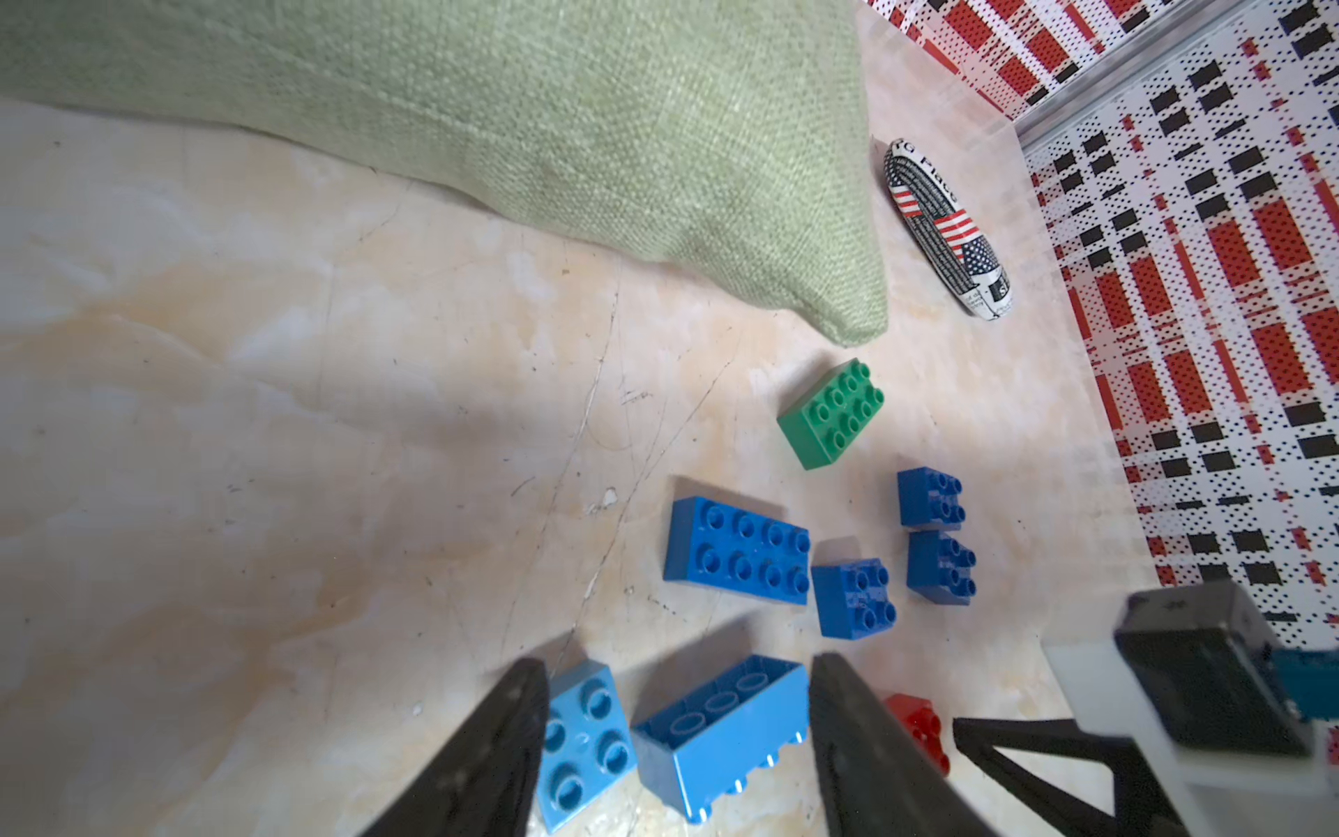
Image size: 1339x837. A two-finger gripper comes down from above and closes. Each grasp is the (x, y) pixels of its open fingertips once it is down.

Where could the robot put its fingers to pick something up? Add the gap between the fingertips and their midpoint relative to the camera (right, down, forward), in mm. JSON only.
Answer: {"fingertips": [[729, 624], [739, 492]], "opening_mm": 54, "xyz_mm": [26, 59, 211]}

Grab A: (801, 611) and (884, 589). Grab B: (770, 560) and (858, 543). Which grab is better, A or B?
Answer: A

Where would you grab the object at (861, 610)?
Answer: [[827, 540], [859, 653]]

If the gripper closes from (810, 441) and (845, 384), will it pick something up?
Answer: No

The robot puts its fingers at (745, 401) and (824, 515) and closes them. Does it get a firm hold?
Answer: No

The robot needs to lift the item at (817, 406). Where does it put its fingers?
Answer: [[800, 370], [851, 456]]

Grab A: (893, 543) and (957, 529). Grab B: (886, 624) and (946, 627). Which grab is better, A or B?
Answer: A

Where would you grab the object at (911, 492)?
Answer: [[907, 460], [942, 619]]

